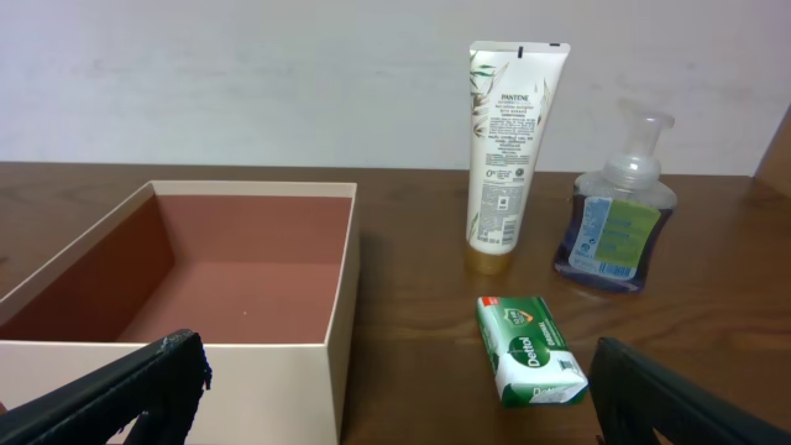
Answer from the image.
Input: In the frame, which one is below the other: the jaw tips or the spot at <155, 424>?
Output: the spot at <155, 424>
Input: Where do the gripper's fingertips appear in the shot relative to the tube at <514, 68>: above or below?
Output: below
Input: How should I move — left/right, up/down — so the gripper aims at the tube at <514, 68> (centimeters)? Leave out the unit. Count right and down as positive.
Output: (9.5, -5.0)
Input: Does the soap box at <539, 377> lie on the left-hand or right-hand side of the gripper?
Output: right
